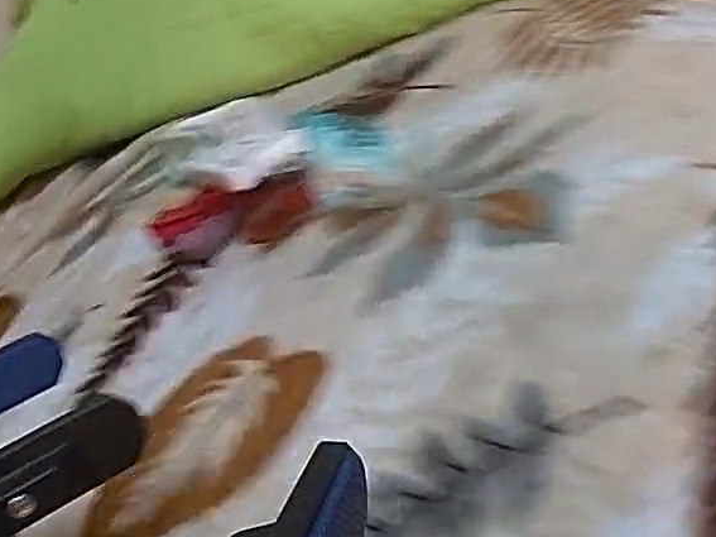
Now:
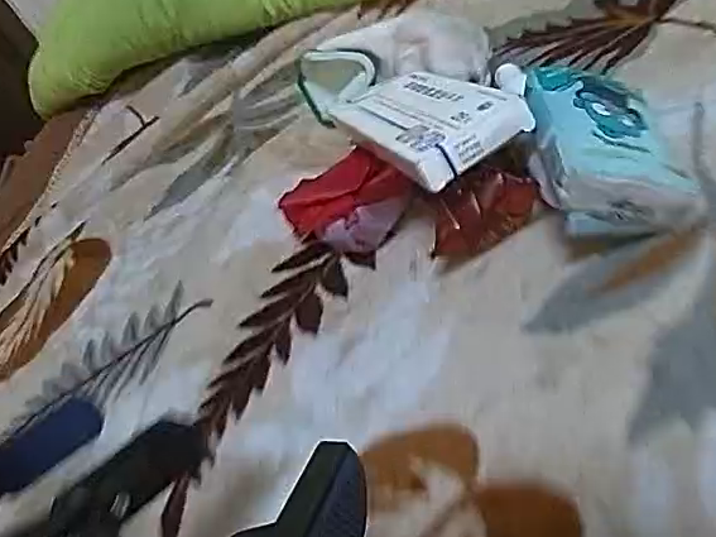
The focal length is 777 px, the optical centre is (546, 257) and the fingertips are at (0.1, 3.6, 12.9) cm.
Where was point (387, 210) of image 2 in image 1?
[219, 223]
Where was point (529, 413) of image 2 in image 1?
[303, 317]
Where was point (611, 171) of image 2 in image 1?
[354, 164]
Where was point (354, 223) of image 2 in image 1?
[197, 234]
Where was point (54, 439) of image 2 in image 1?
out of view
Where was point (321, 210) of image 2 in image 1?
[175, 227]
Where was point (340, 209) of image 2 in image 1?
[188, 224]
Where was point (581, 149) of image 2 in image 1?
[336, 153]
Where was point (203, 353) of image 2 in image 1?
[96, 337]
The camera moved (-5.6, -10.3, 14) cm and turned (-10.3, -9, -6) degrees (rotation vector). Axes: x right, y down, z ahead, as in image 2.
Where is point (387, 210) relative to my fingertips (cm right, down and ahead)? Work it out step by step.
Match in image 1: (219, 223)
Lens distortion: large, but it has little effect on this depth
Corrected for the turn = (219, 223) rotated by (10.3, 9, 6) degrees = (360, 58)
Parallax in y = 58 - 210 = -152 px
Pixels from centre = 58 - 257 = -199 px
Depth = (focal length * move down - pixels from centre * move ahead) / parallax = (777 * (-10.3) - (-199) * 14) / (-152) = (-8003.1 - (-2786)) / (-152) = -5217.1 / (-152) = 34.3 cm
Right of the camera: about -7.2 cm
Down from the camera: about -2.1 cm
Offset = (right, down, depth) - fingertips = (-7.2, -2.1, 34.3) - (0.1, 3.6, 12.9) = (-7.3, -5.7, 21.4) cm
Between the fingers? no
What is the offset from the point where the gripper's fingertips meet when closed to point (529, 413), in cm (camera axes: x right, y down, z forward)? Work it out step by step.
Match in image 1: (303, 317)
Lens distortion: small
Corrected for the turn = (303, 317) rotated by (10.3, 9, 6) degrees = (433, 159)
Parallax in y = 159 - 413 = -254 px
Pixels from centre = 159 - 257 = -98 px
Depth = (focal length * move down - pixels from centre * move ahead) / parallax = (777 * (-10.3) - (-98) * 14) / (-254) = (-8003.1 - (-1372)) / (-254) = -6631.1 / (-254) = 26.1 cm
Right of the camera = (x - centre x) * depth / focal length = (529 - 546) * 26.1 / 777 = -0.6 cm
Down from the camera = (y - centre y) * depth / focal length = (413 - 257) * 26.1 / 777 = 5.2 cm
Offset = (right, down, depth) - fingertips = (-0.6, 5.2, 26.1) - (0.1, 3.6, 12.9) = (-0.7, 1.6, 13.2) cm
Between the fingers? no
